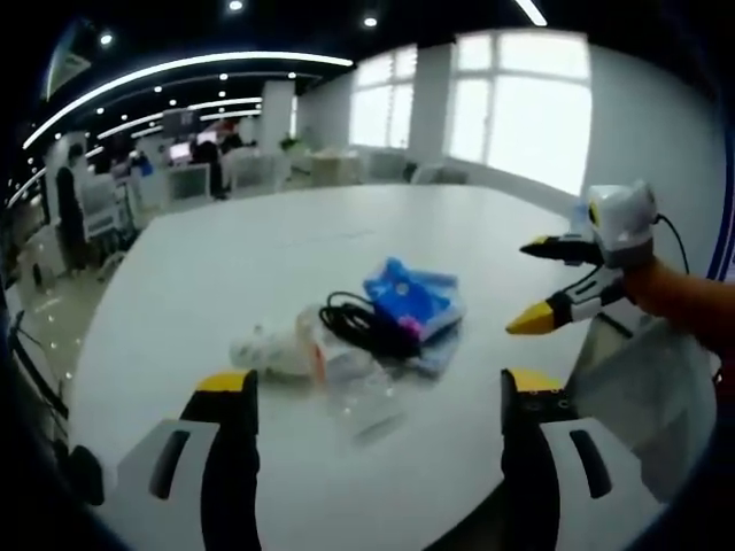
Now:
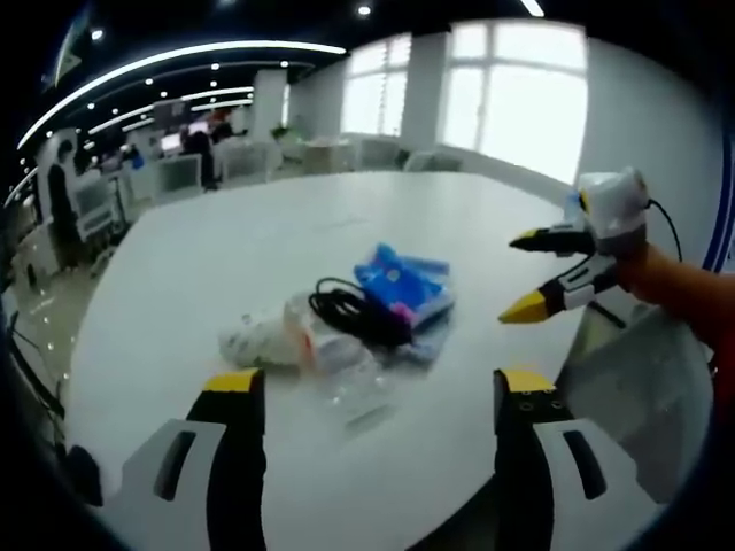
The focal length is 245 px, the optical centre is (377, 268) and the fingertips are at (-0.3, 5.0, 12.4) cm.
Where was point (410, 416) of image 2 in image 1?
[420, 426]
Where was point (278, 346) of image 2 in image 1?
[290, 357]
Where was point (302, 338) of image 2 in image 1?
[314, 350]
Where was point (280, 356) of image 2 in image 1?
[292, 368]
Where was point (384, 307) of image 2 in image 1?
[393, 320]
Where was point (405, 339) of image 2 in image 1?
[414, 352]
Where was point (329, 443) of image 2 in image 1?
[338, 452]
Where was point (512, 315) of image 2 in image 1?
[520, 325]
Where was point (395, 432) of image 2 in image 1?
[404, 442]
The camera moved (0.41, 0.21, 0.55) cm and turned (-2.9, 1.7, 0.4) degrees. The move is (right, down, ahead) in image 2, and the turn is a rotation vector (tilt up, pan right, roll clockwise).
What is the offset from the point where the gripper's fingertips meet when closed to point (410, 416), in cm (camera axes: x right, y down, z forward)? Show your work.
In image 1: (420, 426)
Lens distortion: too large to triangulate
Depth: about 21.2 cm
Right of the camera: about 3.4 cm
Down from the camera: about 14.8 cm
Offset = (right, down, depth) - fingertips = (3.4, 14.8, 21.2) - (-0.3, 5.0, 12.4) = (3.7, 9.8, 8.8) cm
Would closing now pinch that exact spot? no
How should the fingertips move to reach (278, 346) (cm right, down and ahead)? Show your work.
In image 1: (290, 357)
Lens distortion: small
Corrected for the turn = (290, 357) rotated by (2.9, -1.7, -0.4) degrees = (284, 345)
Shift in x = 284 - 278 = 6 px, too small to triangulate
Depth: about 21.7 cm
Right of the camera: about -9.7 cm
Down from the camera: about 7.6 cm
Offset = (right, down, depth) - fingertips = (-9.7, 7.6, 21.7) - (-0.3, 5.0, 12.4) = (-9.4, 2.6, 9.3) cm
Would closing now pinch that exact spot? no
